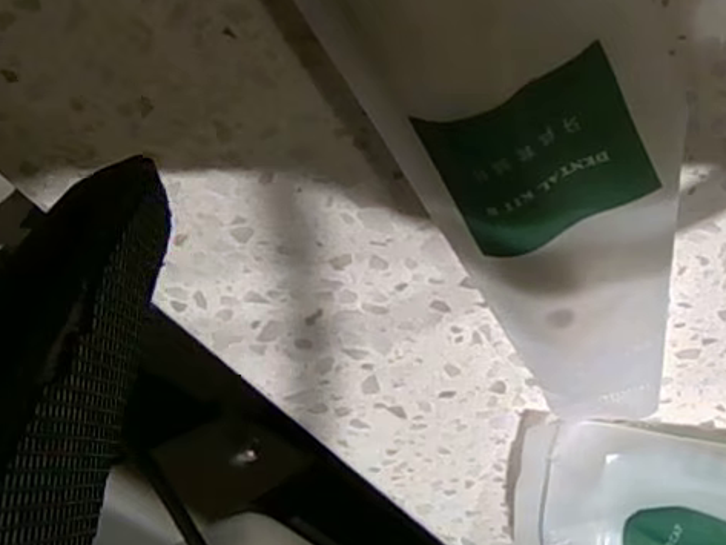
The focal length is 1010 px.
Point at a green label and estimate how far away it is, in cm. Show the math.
Pixel: (542, 160)
Endpoints: (451, 194), (629, 117)
Size in pixels = sqrt((629 - 451)^2 + (194 - 117)^2) = 194 px
Physical size: about 2.6 cm
Depth = focal length * physical size / size in pixels = 1010 * 2.6 / 194 = 13.5 cm
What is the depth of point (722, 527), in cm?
20.1
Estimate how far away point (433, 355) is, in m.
0.181
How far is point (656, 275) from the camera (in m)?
0.157
